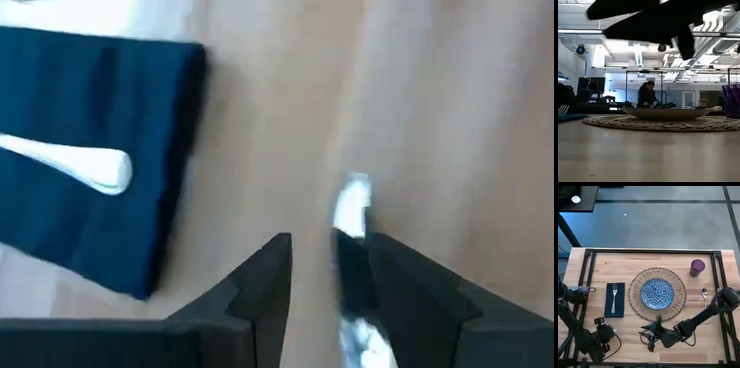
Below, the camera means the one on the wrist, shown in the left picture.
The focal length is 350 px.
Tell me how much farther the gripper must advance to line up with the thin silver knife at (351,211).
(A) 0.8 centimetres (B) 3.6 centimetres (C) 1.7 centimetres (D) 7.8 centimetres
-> B
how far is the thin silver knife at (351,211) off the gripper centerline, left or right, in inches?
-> Right by 0.5 inches.
